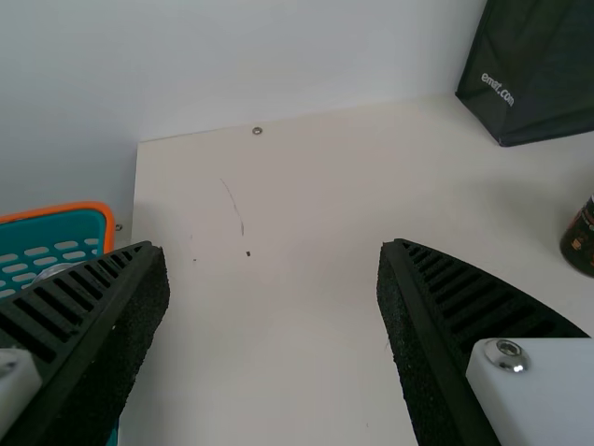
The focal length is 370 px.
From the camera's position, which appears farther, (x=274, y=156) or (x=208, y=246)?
(x=274, y=156)

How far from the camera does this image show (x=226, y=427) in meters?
0.296

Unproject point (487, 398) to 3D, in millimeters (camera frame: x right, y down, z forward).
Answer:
(33, 31, 63)

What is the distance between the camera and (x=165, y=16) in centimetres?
40.2

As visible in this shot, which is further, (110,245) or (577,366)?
(110,245)

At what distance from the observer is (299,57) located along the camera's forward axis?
1.549 feet

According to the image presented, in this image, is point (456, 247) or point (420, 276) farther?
point (456, 247)

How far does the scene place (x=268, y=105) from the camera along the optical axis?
51.7cm

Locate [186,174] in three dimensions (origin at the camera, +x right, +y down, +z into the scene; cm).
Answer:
(-14.4, -6.3, 47.4)

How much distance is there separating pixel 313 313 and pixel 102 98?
0.376 metres

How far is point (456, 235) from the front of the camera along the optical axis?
40.3 centimetres

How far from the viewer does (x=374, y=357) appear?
1.068ft

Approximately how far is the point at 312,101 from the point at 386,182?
17.1cm

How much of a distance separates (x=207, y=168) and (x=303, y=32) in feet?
0.688

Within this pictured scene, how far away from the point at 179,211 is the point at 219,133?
5.78 inches

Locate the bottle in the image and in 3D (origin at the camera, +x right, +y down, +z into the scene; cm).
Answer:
(583, 239), at (27.7, 1.6, 34.9)

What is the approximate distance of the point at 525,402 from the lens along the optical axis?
0.059 metres

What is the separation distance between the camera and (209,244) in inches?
15.97
